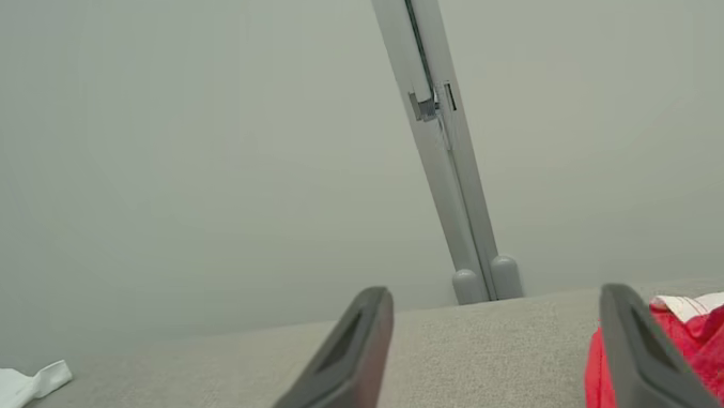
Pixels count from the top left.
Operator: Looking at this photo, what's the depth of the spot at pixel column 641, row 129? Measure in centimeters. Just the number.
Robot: 60.4
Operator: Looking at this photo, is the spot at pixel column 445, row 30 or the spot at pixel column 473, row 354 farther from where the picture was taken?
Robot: spot at pixel column 445, row 30
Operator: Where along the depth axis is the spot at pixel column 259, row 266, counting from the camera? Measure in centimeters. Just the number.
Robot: 83.5
